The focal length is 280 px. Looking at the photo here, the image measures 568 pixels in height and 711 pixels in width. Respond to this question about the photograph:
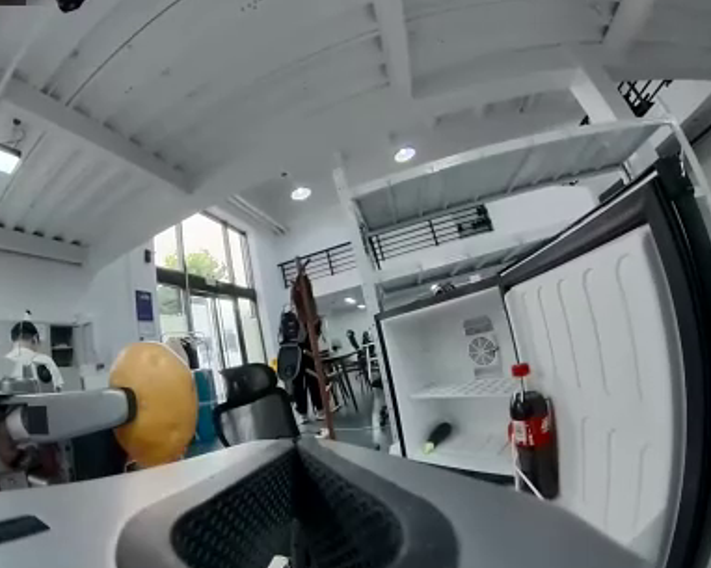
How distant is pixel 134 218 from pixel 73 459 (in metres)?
3.028

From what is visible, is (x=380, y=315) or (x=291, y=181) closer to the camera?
(x=380, y=315)

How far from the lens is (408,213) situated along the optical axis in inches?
67.59

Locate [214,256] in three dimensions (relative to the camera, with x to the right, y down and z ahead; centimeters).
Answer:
(-295.0, -62.6, 545.5)

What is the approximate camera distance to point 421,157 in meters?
4.935

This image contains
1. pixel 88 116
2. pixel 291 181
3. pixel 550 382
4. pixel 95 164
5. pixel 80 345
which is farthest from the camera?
pixel 291 181

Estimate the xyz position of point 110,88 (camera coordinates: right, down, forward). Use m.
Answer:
(-1.372, -1.213, 1.090)

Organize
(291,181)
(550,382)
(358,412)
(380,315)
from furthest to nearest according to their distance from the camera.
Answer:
1. (291,181)
2. (358,412)
3. (380,315)
4. (550,382)

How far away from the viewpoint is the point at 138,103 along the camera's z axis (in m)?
1.288

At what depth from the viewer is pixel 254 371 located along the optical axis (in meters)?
1.238

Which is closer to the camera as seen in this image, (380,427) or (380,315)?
(380,315)

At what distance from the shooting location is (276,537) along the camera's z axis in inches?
3.09

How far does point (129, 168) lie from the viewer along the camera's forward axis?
1555mm

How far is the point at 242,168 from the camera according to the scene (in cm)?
208.8

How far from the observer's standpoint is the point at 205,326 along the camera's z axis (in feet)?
15.655

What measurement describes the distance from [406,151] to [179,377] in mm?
5383

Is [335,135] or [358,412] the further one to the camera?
[358,412]

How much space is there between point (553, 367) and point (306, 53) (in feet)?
6.380

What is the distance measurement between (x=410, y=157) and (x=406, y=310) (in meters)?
4.886

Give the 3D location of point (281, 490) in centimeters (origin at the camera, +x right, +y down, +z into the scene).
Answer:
(-2.4, 7.6, 8.6)

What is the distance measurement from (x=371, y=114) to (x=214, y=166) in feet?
4.397

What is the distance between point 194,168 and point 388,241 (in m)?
4.316

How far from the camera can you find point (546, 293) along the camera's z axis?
0.373m
